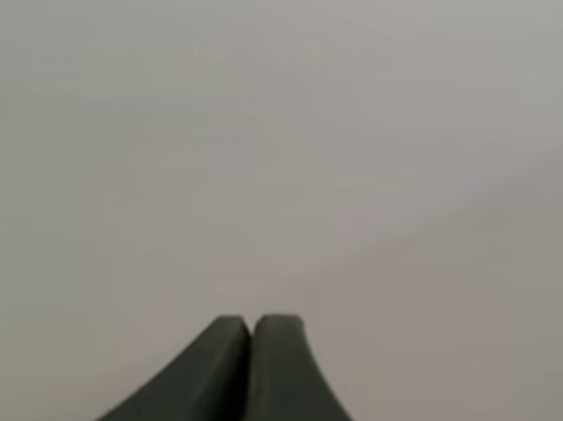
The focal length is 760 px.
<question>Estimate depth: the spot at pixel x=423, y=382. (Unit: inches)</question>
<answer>About 19.9 inches from the camera.</answer>
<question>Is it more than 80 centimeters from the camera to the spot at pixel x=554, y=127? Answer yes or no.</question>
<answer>no</answer>
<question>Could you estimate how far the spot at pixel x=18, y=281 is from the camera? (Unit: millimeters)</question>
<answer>The spot at pixel x=18, y=281 sits about 503 millimeters away.</answer>
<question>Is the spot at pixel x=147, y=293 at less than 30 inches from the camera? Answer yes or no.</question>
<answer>yes</answer>
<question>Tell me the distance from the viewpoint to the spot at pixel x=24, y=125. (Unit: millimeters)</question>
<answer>Approximately 449 millimeters.</answer>
